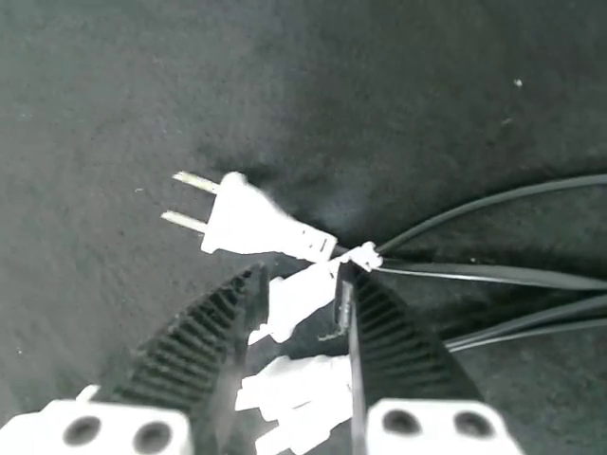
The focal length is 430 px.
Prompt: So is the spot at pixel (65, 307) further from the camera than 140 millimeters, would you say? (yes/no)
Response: yes

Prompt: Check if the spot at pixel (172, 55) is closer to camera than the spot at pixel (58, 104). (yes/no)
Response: yes

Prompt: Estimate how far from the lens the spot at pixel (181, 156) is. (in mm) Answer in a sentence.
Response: It's roughly 145 millimeters from the lens.

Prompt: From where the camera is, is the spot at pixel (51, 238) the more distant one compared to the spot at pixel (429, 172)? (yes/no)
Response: yes

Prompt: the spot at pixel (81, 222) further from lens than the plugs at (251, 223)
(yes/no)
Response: yes

